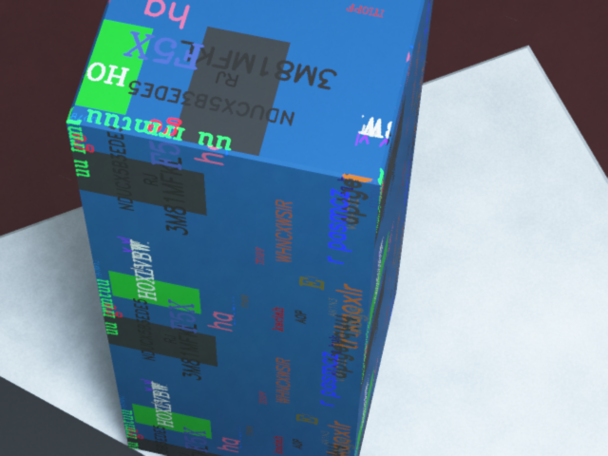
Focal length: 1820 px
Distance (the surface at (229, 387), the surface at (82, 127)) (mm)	134
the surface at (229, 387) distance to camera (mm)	528
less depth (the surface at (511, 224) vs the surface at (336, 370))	surface at (336, 370)
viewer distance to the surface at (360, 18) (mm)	431
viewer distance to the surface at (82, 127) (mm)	417
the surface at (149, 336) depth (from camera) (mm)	510
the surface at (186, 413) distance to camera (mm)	553
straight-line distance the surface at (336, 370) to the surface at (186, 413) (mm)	71
